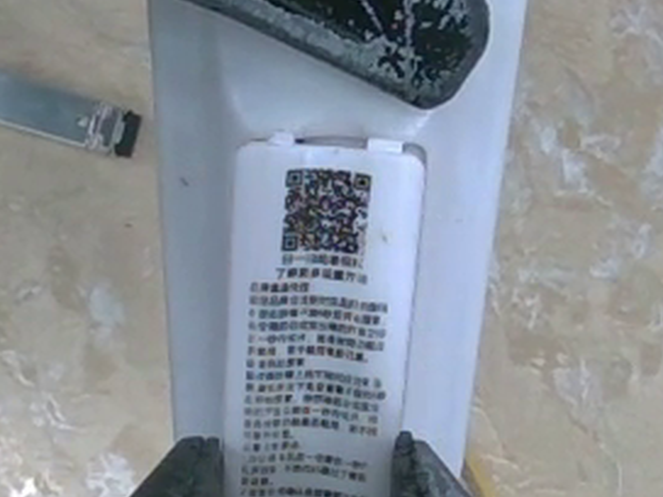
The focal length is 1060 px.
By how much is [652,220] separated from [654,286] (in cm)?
1.9

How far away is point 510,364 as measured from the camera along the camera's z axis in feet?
1.017

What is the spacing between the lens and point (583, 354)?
0.312 meters

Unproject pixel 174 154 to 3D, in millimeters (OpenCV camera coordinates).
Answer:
(-21, -13, 143)

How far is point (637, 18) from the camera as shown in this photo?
0.308 meters

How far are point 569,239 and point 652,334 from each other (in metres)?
0.038

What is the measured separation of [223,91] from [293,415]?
42 mm

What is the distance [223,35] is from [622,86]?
0.663ft

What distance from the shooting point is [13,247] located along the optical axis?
0.964 feet

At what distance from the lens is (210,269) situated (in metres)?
0.145

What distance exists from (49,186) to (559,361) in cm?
15.5

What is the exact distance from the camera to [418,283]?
0.475 feet

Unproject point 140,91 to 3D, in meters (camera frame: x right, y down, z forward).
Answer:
(-0.053, -0.043, 0.295)

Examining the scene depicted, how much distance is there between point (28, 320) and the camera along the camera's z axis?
0.969 ft

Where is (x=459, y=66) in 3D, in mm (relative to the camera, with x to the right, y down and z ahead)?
(15, -21, 124)

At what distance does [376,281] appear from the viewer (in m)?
0.133

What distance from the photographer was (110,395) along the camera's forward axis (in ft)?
0.981

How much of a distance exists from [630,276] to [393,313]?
19.5cm
